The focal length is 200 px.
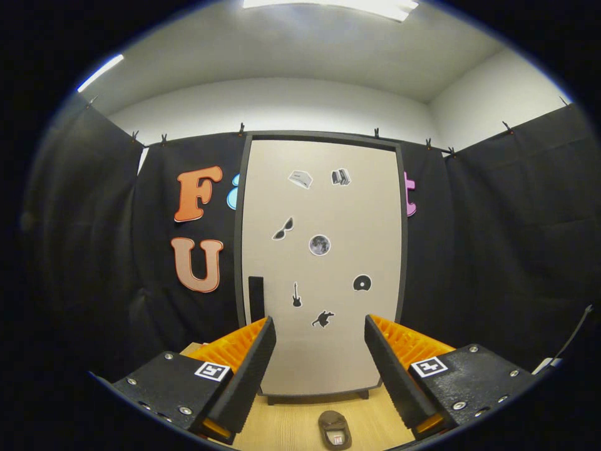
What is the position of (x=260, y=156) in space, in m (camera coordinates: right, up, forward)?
(-0.086, 0.166, 0.404)

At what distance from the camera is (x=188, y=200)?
919 millimetres

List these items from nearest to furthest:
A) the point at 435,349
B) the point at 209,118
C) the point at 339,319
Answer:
the point at 435,349, the point at 339,319, the point at 209,118

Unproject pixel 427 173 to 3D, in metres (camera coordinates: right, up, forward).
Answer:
(0.746, 0.365, 1.016)

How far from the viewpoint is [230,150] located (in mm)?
973

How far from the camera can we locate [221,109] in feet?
3.980

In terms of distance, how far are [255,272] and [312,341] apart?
0.204 m

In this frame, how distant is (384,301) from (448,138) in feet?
5.559

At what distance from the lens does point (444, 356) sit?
5.7 centimetres

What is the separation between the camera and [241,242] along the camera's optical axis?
38.3cm

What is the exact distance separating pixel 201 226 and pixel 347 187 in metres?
0.767

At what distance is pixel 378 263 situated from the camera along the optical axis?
1.270 ft

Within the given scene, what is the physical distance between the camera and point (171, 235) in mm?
897

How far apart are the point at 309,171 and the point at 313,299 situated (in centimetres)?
29.0

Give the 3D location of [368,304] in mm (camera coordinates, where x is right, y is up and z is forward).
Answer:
(137, -187, 375)

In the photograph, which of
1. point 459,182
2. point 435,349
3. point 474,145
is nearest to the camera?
point 435,349

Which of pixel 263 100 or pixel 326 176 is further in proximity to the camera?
pixel 263 100

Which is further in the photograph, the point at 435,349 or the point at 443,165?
the point at 443,165

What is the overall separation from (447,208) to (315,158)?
97.8 centimetres

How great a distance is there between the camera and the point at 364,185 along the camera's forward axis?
406 mm

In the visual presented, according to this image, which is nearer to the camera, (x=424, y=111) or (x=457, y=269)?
(x=457, y=269)

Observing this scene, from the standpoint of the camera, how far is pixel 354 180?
1.332 feet

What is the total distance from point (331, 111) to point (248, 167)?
128.2 centimetres
